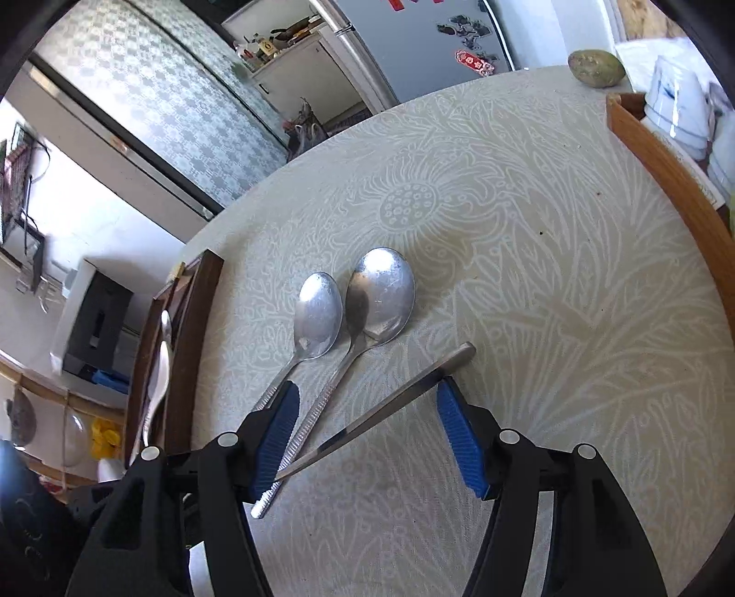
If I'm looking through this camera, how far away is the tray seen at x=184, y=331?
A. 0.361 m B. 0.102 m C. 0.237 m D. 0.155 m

C

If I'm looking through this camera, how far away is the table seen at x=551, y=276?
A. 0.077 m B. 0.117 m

B

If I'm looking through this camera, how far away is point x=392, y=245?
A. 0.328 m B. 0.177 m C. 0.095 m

B

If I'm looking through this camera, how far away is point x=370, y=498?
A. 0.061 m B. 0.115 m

B

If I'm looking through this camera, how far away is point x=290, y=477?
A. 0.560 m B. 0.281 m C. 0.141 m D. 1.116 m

C

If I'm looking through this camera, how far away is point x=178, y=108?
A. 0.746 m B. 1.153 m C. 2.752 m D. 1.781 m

A

